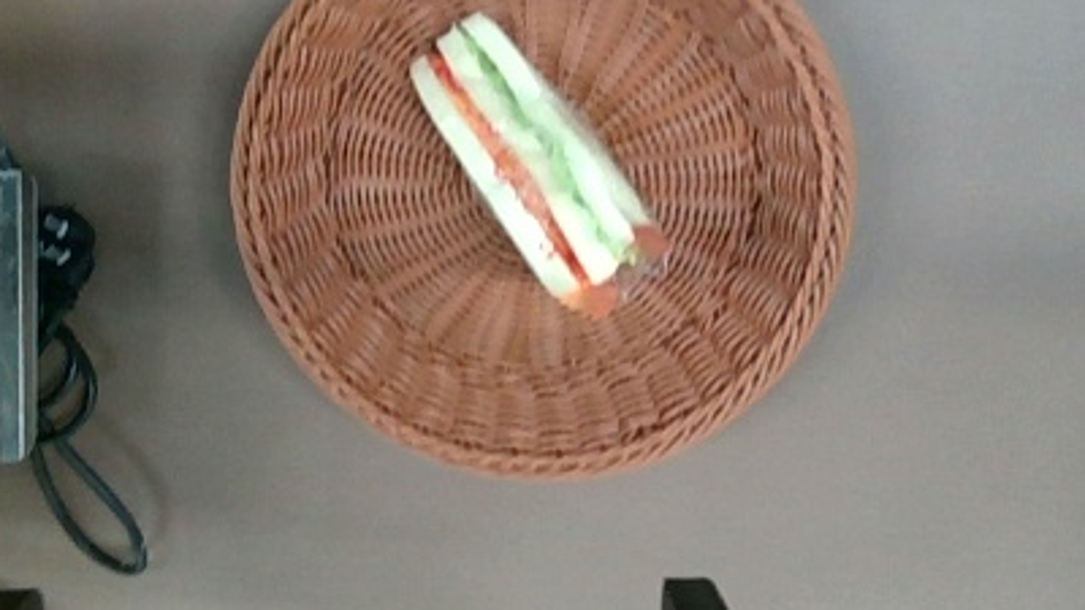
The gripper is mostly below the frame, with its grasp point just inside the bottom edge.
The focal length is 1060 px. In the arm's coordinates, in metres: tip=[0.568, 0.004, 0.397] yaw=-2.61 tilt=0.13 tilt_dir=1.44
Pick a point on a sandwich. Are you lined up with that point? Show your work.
Sandwich: at (530, 155)
Going straight down, the gripper lands at: (516, 185)
Offset right in the picture ≈ 0.006 m
Offset up in the picture ≈ 0.012 m
Picture right, in the arm's axes = (cos(yaw), sin(yaw)) = (cos(-2.61), sin(-2.61)) = (-0.862, -0.507)
Picture up, in the arm's axes = (-sin(yaw), cos(yaw)) = (0.507, -0.862)
Move = offset right · picture right + offset up · picture up = 0.006 · (-0.862, -0.507) + 0.012 · (0.507, -0.862) = (0.001, -0.013) m
New position = tip + move = (0.568, 0.004) + (0.001, -0.013) = (0.569, -0.009) m
Length of the move = √(0.001² + (-0.013)²) = 0.013 m
Lined up (within 0.02 m)? 0.013 < 0.02, so yes
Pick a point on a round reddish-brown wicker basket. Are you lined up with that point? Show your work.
Round reddish-brown wicker basket: at (329, 286)
Going straight down, the gripper lands at: (516, 185)
Offset right in the picture ≈ -0.101 m
Offset up in the picture ≈ -0.069 m
Picture right, in the arm's axes = (cos(yaw), sin(yaw)) = (cos(-2.61), sin(-2.61)) = (-0.862, -0.507)
Picture up, in the arm's axes = (-sin(yaw), cos(yaw)) = (0.507, -0.862)
Move = offset right · picture right + offset up · picture up = -0.101 · (-0.862, -0.507) + (-0.069) · (0.507, -0.862) = (0.052, 0.111) m
New position = tip + move = (0.568, 0.004) + (0.052, 0.111) = (0.620, 0.115) m
Length of the move = √(0.052² + 0.111²) = 0.123 m
Lined up (within 0.02 m)? 0.123 ≥ 0.02, so no
